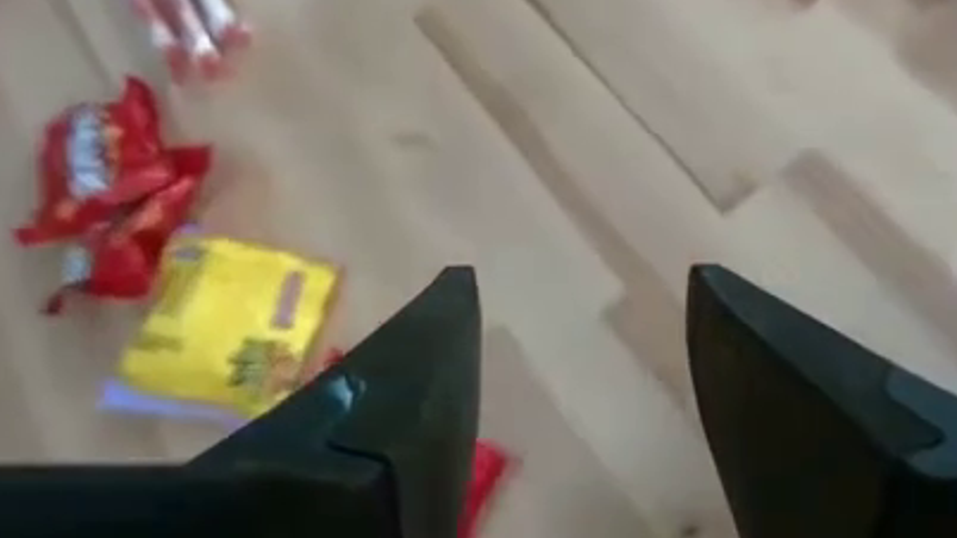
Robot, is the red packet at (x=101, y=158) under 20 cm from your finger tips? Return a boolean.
False

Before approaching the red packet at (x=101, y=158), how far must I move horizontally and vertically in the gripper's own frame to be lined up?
19.4 cm left / 5.2 cm down

